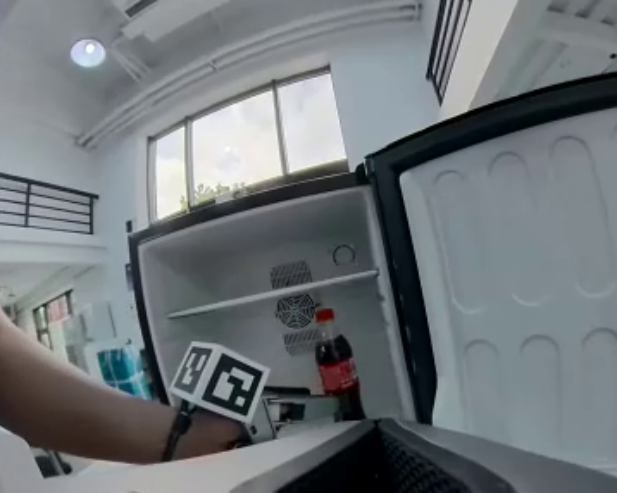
- Point to a bottle. (Use "None" if it's out of view.)
= <335, 366>
- Estimate the distance that separates pixel <317, 200> and pixel <240, 171>. (Unit: centimeters)
= 401.8
